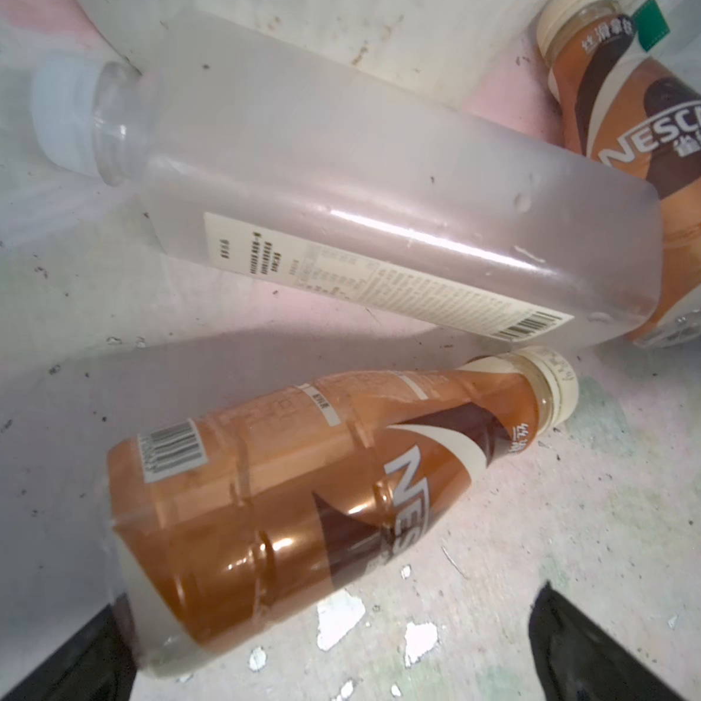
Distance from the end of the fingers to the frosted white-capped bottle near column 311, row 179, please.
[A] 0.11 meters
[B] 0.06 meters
A

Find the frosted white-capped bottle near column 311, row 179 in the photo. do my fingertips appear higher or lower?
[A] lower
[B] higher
A

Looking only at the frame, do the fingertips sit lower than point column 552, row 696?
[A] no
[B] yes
A

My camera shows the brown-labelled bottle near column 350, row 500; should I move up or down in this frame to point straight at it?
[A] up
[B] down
A

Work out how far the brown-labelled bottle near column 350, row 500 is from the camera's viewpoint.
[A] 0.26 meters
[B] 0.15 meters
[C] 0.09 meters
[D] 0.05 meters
C

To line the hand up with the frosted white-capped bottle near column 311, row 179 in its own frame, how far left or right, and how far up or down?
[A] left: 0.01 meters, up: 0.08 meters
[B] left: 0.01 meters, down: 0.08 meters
A

